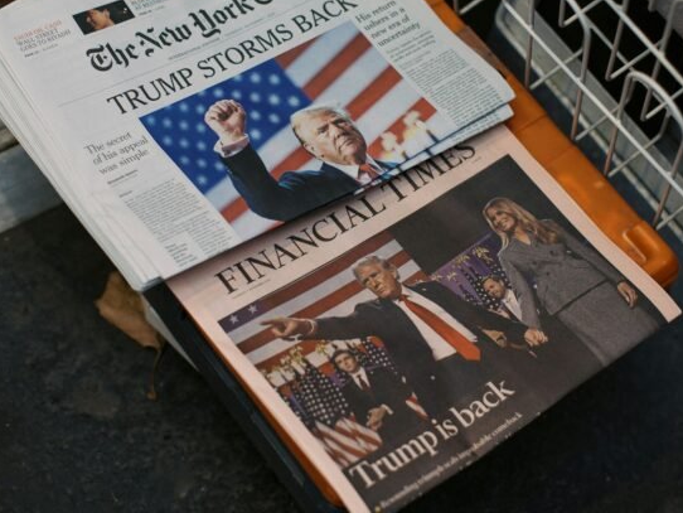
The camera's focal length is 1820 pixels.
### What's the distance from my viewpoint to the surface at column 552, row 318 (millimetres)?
1199 mm

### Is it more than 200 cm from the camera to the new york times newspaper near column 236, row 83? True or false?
False

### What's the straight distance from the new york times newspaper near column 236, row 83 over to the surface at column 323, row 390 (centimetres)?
22 cm

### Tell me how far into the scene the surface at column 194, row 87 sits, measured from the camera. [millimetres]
1240 mm

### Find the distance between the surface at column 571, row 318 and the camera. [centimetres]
120 cm

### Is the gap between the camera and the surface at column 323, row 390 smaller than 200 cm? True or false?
True

